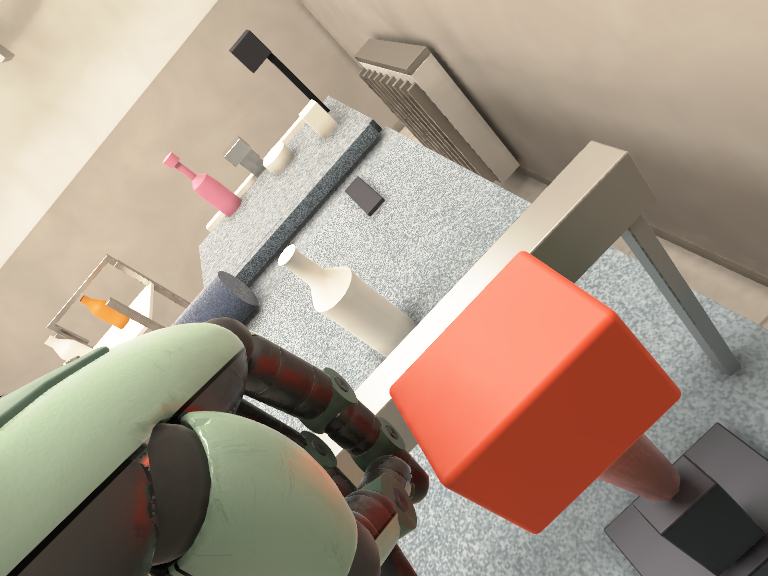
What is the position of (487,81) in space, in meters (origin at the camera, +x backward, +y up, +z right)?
(-1.657, 0.645, 0.323)

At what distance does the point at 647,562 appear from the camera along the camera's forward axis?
1.451 ft

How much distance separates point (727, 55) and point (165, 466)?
96.6 cm

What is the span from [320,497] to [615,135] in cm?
139.0

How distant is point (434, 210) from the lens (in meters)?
1.000

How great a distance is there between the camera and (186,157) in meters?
2.980

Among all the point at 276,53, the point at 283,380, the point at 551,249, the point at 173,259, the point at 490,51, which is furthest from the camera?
the point at 173,259

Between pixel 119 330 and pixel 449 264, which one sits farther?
pixel 119 330

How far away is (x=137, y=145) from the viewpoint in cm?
287.0

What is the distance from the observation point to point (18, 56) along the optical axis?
2.532 m

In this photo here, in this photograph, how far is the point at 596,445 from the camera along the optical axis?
0.121m

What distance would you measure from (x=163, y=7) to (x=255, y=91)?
22.79 inches

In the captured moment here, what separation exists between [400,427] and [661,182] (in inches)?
47.38

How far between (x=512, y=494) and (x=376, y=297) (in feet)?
2.248

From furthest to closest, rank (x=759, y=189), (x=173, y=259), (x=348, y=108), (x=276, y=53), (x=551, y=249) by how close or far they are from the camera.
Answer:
1. (x=173, y=259)
2. (x=276, y=53)
3. (x=348, y=108)
4. (x=759, y=189)
5. (x=551, y=249)

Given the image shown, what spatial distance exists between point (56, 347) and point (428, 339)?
1.928 m

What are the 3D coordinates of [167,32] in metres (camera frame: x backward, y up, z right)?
(-2.693, 1.297, -1.099)

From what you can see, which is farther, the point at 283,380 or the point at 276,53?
the point at 276,53

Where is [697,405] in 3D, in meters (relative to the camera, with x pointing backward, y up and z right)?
(-0.504, -0.112, 0.298)

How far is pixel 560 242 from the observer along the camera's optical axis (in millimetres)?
349

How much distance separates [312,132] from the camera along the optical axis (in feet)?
5.456

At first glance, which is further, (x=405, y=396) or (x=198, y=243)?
(x=198, y=243)

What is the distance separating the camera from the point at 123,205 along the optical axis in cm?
297.9
